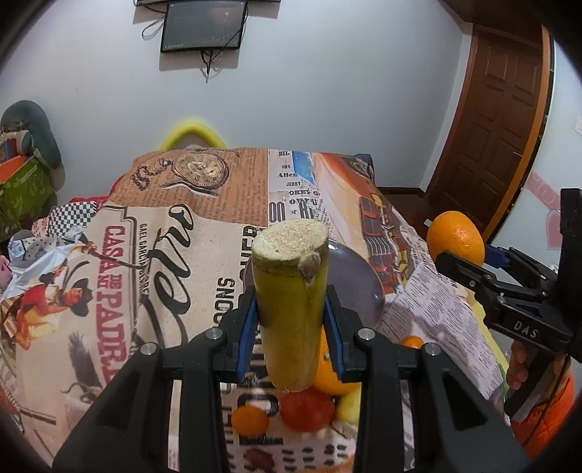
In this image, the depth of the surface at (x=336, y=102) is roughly 120.8 centimetres.
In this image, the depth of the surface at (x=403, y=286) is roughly 32.1 centimetres.
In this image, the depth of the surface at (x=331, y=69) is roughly 104.4 centimetres.
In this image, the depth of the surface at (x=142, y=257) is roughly 27.0 centimetres.
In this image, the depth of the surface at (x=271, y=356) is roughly 11.0 centimetres.
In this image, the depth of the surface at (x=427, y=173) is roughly 189.1 centimetres.
